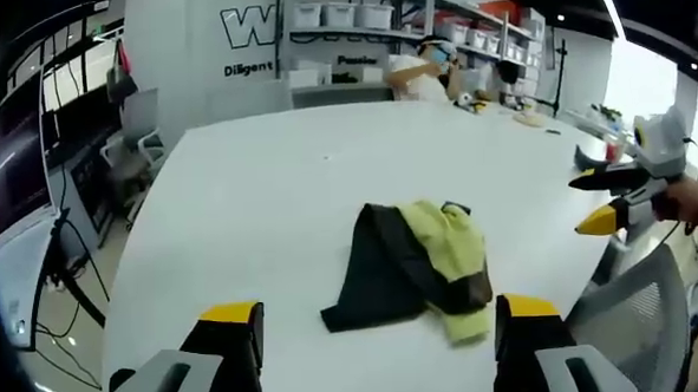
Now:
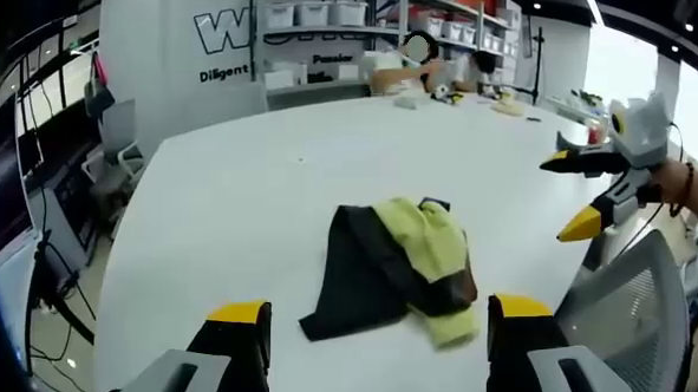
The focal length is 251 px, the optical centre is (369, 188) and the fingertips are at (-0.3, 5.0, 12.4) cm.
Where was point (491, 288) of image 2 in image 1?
[503, 290]
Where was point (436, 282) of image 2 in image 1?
[455, 282]
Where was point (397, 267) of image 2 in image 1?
[418, 266]
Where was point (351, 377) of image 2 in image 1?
[367, 369]
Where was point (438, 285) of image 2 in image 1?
[457, 284]
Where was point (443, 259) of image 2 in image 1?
[463, 260]
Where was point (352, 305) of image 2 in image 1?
[372, 299]
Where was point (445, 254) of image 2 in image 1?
[465, 256]
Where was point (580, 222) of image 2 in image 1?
[597, 216]
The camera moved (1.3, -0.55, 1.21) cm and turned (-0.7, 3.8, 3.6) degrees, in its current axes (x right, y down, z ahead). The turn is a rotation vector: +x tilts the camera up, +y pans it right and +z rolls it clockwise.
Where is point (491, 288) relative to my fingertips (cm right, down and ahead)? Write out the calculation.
Same point in image 1: (503, 290)
Lens distortion: too large to triangulate
Estimated depth ≈ 28.1 cm
Right of the camera ≈ 16.1 cm
Down from the camera ≈ 13.1 cm
From the fingertips = (right, down, depth) - fingertips = (16.1, 13.1, 28.1) - (-0.3, 5.0, 12.4) = (16.4, 8.1, 15.7) cm
Would the fingertips close on that exact spot? no
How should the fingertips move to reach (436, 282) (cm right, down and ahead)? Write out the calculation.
Same point in image 1: (455, 282)
Lens distortion: small
Corrected for the turn = (455, 282) rotated by (0.7, -3.8, -3.6) degrees = (442, 272)
Parallax in y = 272 - 282 = -10 px
Pixels from centre = 272 - 188 = 84 px
Depth = (focal length * move down - pixels from centre * move ahead) / parallax = (251 * (-0.55) - 84 * 1.21) / (-10) = (-138.05 - 101.64) / (-10) = -239.69 / (-10) = 24.0 cm
Right of the camera ≈ 6.9 cm
Down from the camera ≈ 9.8 cm
From the fingertips = (right, down, depth) - fingertips = (6.9, 9.8, 24.0) - (-0.3, 5.0, 12.4) = (7.2, 4.8, 11.6) cm
Would the fingertips close on that exact spot? no
